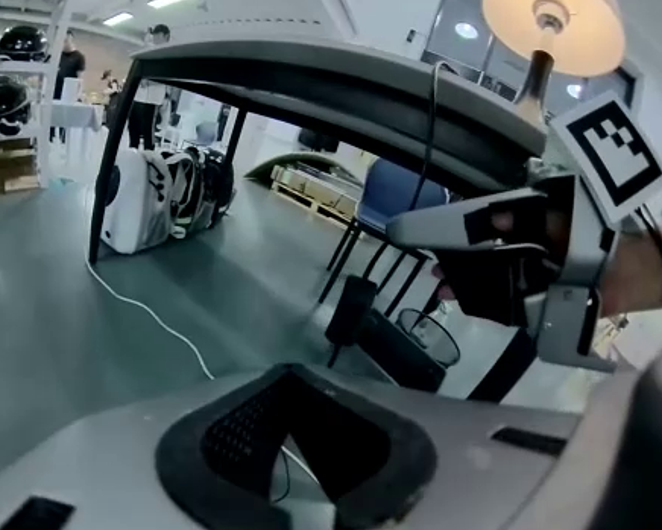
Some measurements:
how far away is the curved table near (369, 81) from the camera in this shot 25.4 centimetres
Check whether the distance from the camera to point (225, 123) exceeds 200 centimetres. Yes
